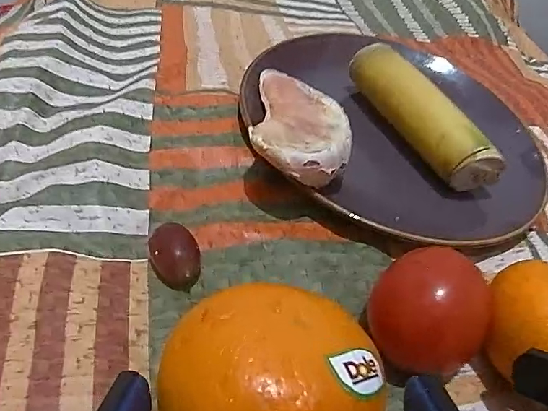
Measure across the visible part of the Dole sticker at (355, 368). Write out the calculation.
Actual size ≈ 1.2 cm
Edge pixels: (350, 350), (363, 396)
Size in pixels = √((363 − 350)² + (396 − 350)²) = 48 px
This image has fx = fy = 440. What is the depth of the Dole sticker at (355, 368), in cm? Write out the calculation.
Distance from the camera = focal length × actual size ÷ size in pixels = 440 × 1.2 ÷ 48 = 11.0 cm
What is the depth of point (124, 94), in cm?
22.9
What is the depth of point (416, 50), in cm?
29.9
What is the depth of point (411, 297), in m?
0.145
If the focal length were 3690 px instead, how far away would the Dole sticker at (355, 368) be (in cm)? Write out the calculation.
Distance from the camera = focal length × actual size ÷ size in pixels = 3690 × 1.2 ÷ 48 = 92.2 cm
